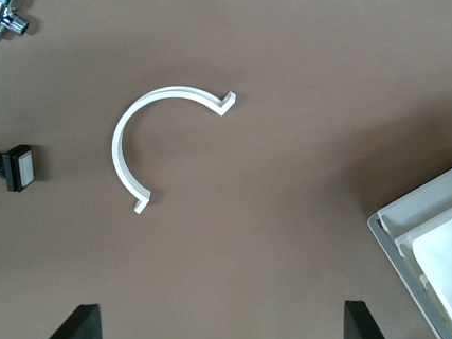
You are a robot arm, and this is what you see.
end effector line-up move for the white curved strip: Left by 1.1 in and up by 3.6 in.
